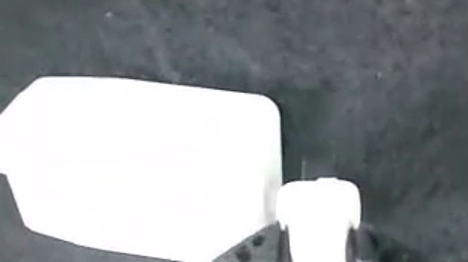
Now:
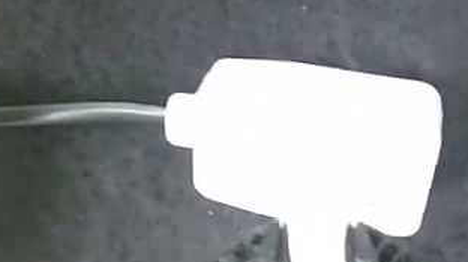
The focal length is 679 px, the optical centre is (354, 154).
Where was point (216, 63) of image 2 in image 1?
[33, 83]
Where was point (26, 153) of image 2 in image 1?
out of view
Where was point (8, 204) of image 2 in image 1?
out of view
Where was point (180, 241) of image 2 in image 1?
out of view
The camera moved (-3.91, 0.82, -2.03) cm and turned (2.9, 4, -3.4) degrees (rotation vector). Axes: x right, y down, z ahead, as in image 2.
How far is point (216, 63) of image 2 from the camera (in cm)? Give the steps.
In image 1: (33, 83)
Lens distortion: small
Without the rotation = (33, 83) rotated by (-2.9, -4, 3.4) degrees = (-21, 95)
Parallax in x = -21 - 216 = -237 px
Pixels from centre = -21 - 354 = -375 px
Depth = (focal length * move right - pixels from centre * move ahead) / parallax = (679 * (-3.91) - (-375) * (-2.03)) / (-237) = (-2654.89 - 761.25) / (-237) = -3416.14 / (-237) = 14.4 cm
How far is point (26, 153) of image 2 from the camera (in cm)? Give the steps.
In image 1: out of view, so can't triangulate
Depth by eye ≈ 16.2 cm
